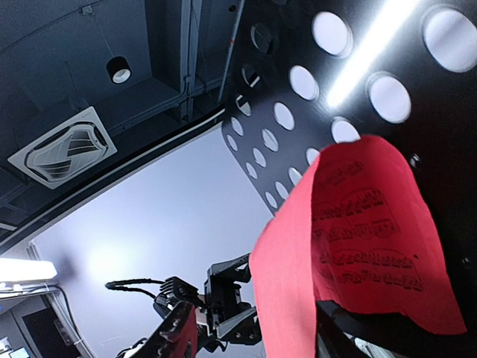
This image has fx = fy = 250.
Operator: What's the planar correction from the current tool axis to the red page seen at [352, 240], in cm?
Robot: right 8.6 cm / down 3.2 cm
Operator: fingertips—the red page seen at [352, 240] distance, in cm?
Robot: 12.6 cm
